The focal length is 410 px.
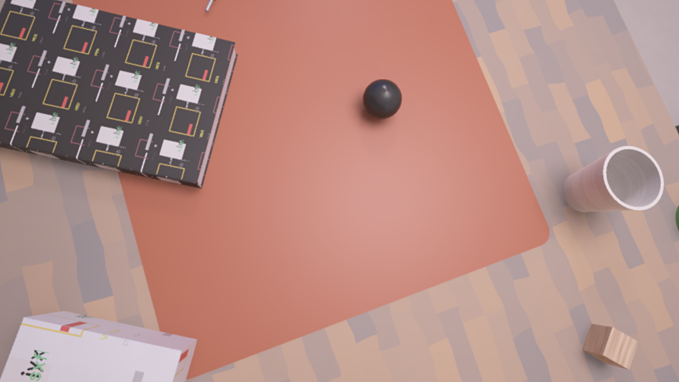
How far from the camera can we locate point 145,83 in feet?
1.358

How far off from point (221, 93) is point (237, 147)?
59 mm

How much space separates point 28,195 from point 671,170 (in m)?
0.717

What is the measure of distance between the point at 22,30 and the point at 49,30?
0.025m

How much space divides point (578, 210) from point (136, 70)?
50.4 cm

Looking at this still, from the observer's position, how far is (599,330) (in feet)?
1.422

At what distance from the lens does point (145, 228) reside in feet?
1.346

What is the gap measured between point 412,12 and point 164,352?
450 millimetres

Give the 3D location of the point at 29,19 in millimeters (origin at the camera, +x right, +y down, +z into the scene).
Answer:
(-312, -173, 412)

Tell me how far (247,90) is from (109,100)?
0.136 m

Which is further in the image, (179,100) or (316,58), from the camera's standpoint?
(316,58)

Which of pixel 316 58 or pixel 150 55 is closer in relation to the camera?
pixel 150 55

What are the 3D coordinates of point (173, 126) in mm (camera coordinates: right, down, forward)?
(-165, -64, 409)

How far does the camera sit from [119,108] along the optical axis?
40.6 cm

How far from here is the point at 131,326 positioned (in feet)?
1.269

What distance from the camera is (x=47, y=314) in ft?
1.163

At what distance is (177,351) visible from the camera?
0.334m

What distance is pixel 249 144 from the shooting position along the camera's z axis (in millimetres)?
441

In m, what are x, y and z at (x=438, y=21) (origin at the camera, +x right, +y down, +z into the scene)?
(0.120, -0.207, 0.501)

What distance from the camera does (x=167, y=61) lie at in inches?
16.59
